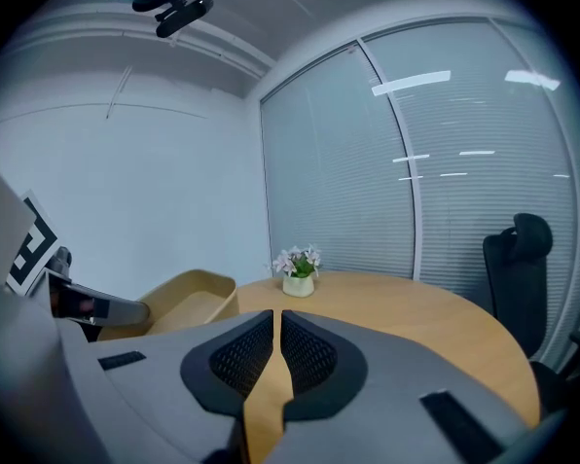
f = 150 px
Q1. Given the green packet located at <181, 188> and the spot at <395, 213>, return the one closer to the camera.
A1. not visible

